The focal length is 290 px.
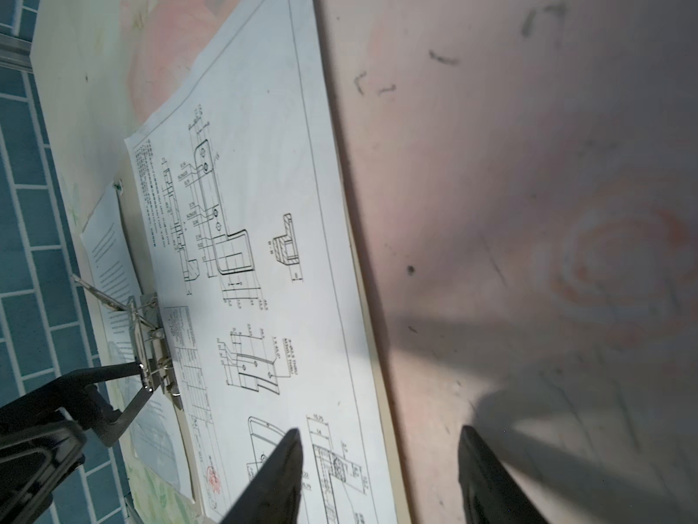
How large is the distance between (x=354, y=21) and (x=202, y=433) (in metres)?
0.285

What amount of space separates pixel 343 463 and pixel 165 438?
29.1 centimetres

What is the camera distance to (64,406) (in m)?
0.234

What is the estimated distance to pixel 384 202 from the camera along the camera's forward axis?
103 mm

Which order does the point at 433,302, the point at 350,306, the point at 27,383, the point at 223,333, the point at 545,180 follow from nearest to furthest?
the point at 545,180 → the point at 433,302 → the point at 350,306 → the point at 223,333 → the point at 27,383

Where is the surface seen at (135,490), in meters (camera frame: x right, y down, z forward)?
(-0.360, 0.363, 0.518)

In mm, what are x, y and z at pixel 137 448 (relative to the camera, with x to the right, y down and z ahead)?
(-306, 255, 447)

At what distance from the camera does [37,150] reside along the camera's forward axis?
1.761ft

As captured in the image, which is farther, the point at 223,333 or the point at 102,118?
the point at 102,118

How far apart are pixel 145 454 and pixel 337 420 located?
42.7 centimetres

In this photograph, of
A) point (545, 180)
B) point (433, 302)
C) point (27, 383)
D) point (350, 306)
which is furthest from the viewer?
point (27, 383)

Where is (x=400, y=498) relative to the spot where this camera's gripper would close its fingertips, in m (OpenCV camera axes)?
(0.014, 0.036, 0.023)

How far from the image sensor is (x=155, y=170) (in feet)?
0.767

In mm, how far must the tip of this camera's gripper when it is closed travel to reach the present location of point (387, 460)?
35

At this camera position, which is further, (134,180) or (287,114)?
(134,180)

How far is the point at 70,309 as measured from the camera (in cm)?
55.3

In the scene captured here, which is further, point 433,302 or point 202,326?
point 202,326

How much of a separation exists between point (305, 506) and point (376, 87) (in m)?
0.194

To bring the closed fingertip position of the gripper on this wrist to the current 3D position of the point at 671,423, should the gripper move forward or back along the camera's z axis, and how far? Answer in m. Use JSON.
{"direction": "back", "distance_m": 0.033}

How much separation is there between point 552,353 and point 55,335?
723mm

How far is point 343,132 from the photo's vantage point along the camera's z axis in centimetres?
11.1

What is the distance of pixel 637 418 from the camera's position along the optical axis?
0.063 m

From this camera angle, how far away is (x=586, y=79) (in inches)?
2.50

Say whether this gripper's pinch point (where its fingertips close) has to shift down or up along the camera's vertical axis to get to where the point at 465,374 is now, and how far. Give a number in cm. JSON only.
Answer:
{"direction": "up", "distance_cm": 2.0}

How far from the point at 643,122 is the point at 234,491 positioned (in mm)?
295

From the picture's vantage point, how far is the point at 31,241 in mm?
526

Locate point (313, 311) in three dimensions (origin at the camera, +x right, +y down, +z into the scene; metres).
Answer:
(-0.015, 0.021, 0.134)
